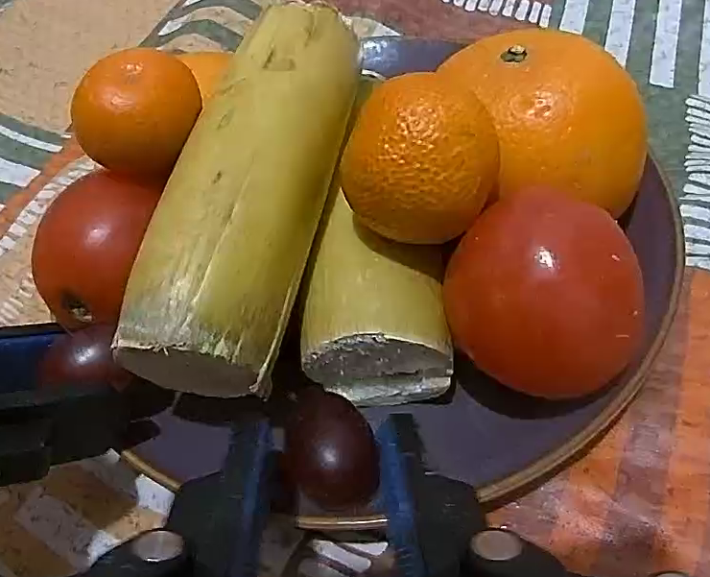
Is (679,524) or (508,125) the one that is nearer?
(679,524)

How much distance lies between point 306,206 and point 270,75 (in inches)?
1.34

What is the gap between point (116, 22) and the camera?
0.954 ft

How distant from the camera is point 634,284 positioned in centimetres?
11.4

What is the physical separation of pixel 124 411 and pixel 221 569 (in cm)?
5.9

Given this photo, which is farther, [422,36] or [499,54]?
[422,36]

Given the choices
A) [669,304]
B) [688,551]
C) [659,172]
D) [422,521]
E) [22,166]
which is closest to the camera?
[422,521]

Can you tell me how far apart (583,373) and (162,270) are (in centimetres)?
8.9

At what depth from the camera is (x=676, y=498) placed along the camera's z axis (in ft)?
0.38

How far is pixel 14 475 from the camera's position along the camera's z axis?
97 mm

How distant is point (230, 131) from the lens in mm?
127

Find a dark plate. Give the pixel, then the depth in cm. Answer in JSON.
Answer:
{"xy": [529, 423], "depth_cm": 12.7}

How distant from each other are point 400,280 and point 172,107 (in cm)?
7.0

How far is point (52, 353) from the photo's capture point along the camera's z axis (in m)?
0.13

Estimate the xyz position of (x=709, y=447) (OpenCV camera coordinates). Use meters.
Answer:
(0.087, 0.038, 0.122)

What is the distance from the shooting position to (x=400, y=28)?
0.26 metres

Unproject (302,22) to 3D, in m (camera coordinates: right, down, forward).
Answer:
(-0.013, -0.070, 0.144)

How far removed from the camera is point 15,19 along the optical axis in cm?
29.0
